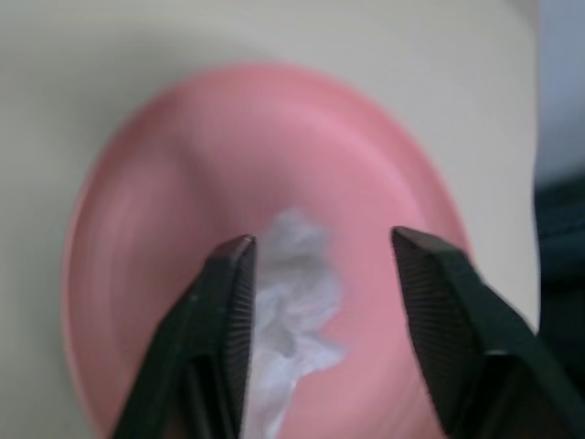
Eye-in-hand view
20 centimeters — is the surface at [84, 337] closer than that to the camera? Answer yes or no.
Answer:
yes
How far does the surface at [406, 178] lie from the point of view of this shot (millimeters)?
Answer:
around 217 millimeters
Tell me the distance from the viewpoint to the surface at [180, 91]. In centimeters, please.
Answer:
around 15.2 centimeters
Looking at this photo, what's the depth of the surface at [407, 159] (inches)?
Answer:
around 8.5 inches
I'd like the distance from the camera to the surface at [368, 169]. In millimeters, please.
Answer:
around 215 millimeters
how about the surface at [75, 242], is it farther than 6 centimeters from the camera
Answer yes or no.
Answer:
yes
